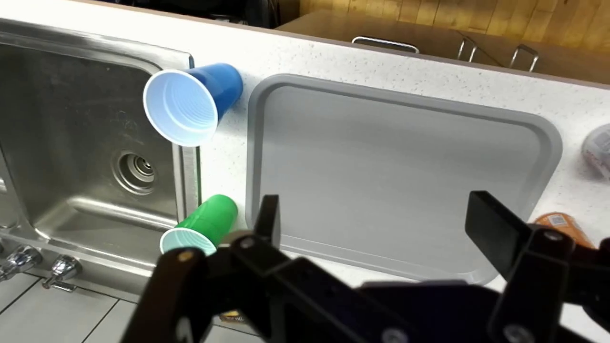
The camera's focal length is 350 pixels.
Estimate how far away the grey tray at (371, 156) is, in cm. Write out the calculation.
Actual size ≈ 41.5 cm
Edge pixels: (248, 159), (534, 206)
Size in the image = √((534 − 248)² + (206 − 159)²) = 290 px
Distance = focal length × actual size / size in the image = 350 × 41.5 / 290 = 50.1 cm
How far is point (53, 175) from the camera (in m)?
0.790
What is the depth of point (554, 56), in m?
0.679
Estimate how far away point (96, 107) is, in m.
0.691
